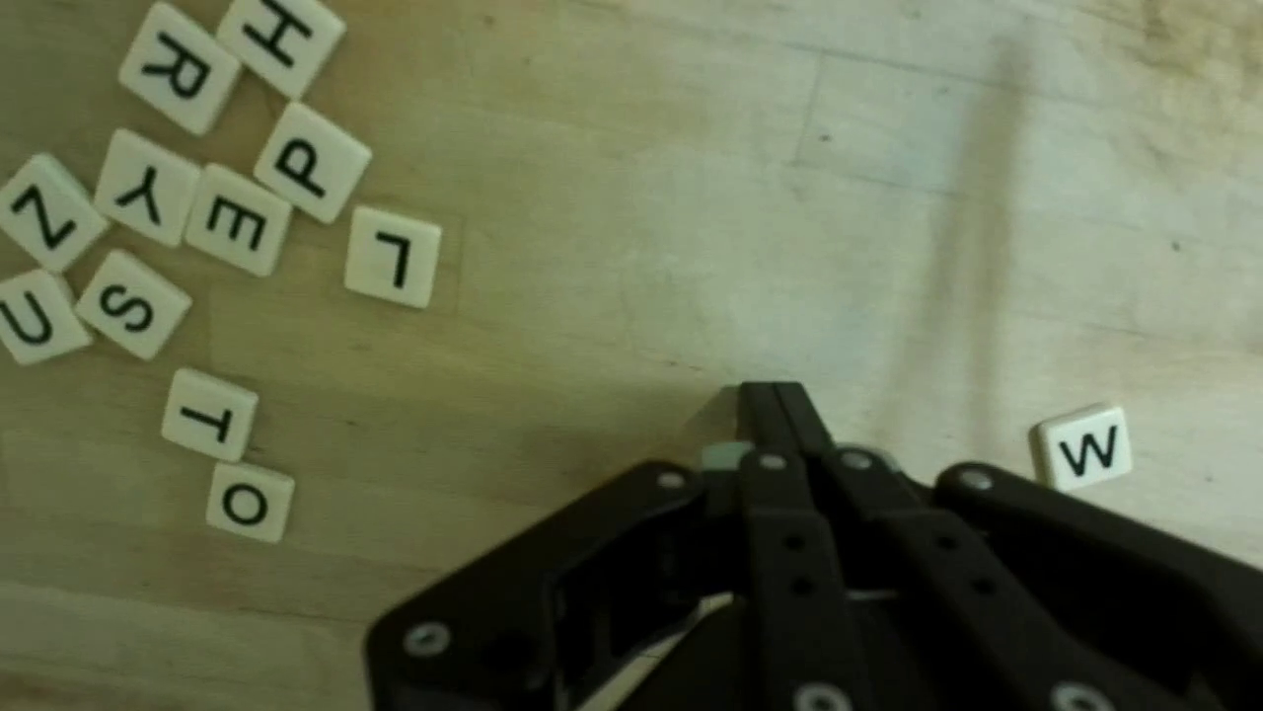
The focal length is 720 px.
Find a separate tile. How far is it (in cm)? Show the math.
Pixel: (313, 161)
Edge pixels: (289, 199), (335, 126)
Apparent span = sqrt((335 - 289)^2 + (199 - 126)^2) = 86 px
Physical span: about 1.9 cm
Depth = focal length * physical span / apparent span = 720 * 1.9 / 86 = 15.9 cm
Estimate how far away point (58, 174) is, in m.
0.154
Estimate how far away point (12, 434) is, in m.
0.179
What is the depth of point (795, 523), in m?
0.101
